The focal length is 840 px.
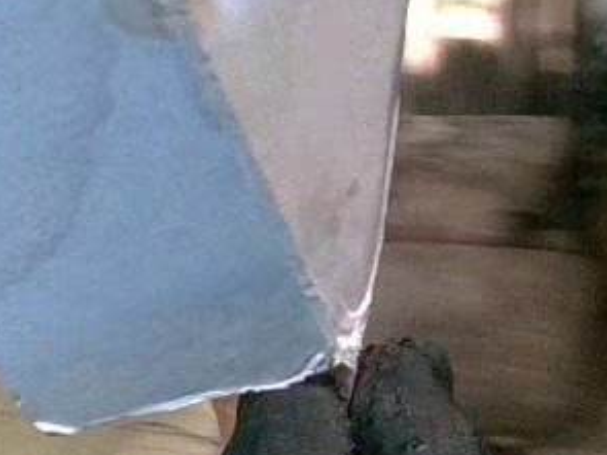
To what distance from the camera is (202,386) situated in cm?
8.5

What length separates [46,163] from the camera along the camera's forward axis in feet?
0.241

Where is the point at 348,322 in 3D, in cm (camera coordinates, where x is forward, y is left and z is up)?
(8.8, -0.5, -1.0)

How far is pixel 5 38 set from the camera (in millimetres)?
68

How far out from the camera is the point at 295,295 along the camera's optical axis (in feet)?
0.269

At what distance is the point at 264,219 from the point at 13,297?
2.6 centimetres

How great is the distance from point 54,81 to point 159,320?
0.025m

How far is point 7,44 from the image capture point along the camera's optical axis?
68 mm

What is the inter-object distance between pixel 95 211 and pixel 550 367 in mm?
913

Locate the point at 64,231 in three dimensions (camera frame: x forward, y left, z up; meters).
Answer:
(0.077, 0.022, 0.000)

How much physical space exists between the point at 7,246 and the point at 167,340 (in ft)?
0.059

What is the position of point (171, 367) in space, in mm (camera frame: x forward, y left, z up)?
(84, 13, -14)

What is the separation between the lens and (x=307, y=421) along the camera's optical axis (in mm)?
81

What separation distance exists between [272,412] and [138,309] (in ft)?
0.056

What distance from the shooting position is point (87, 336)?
0.270 feet

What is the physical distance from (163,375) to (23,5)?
3.8 centimetres

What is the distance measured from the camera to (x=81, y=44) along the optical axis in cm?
6.9

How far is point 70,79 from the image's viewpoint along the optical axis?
0.070m
